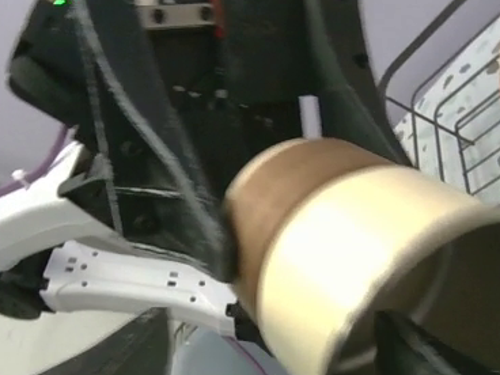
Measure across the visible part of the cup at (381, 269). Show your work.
Actual size ≈ 6.3 cm
Edges: (272, 353), (475, 198)
Size in pixels = √((475 − 272)² + (353 − 198)²) = 255 px
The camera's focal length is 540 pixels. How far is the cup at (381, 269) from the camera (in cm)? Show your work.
Distance from the camera = focal length × actual size ÷ size in pixels = 540 × 6.3 ÷ 255 = 13.3 cm
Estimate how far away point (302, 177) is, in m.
0.146
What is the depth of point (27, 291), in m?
0.515
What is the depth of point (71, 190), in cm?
35.8
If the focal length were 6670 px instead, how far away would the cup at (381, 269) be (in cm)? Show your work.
Distance from the camera = focal length × actual size ÷ size in pixels = 6670 × 6.3 ÷ 255 = 164.8 cm
